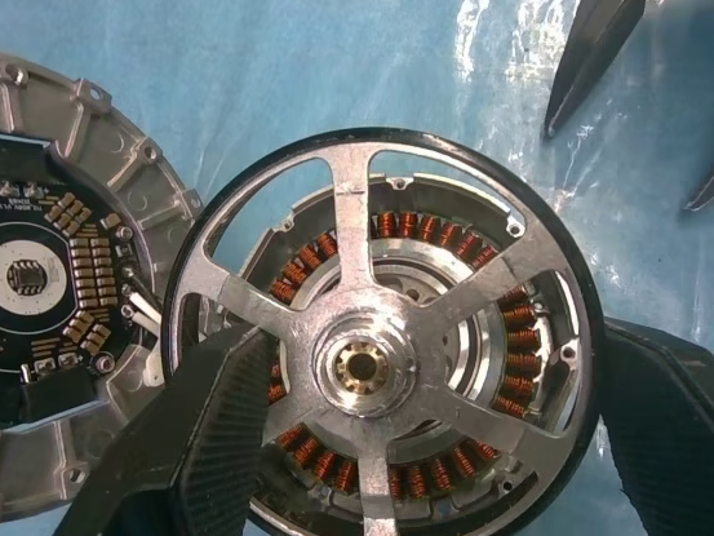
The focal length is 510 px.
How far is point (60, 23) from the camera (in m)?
0.233
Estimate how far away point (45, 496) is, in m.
0.098
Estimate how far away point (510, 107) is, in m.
0.179
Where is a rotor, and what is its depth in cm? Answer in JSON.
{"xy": [369, 360], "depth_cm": 8.9}
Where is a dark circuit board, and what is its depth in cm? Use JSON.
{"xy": [27, 291], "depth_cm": 10.5}
